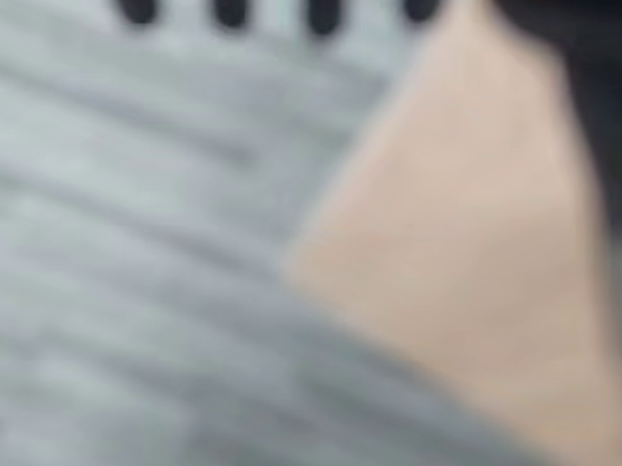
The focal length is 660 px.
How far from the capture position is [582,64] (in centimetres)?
7.4

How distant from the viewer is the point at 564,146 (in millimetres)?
279

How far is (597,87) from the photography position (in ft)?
0.25

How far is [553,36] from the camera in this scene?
7.4cm

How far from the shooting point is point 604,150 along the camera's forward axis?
0.08 meters
